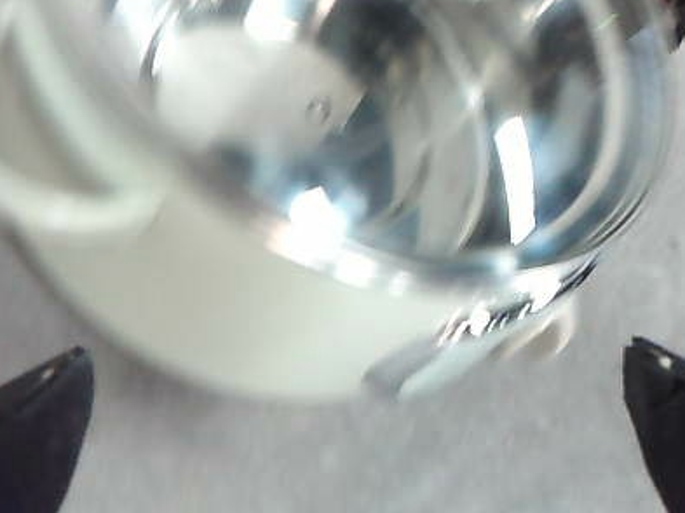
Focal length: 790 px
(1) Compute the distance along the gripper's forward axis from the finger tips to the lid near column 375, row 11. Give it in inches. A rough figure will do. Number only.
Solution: 11
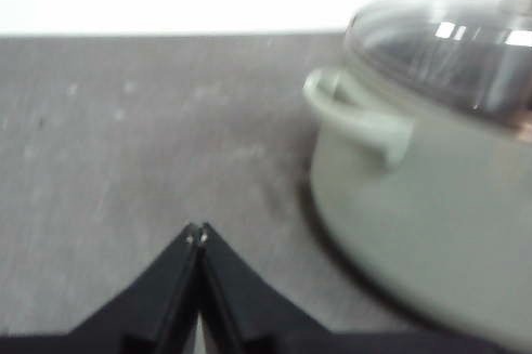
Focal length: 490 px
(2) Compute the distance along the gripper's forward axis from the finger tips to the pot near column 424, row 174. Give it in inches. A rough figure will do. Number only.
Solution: 5
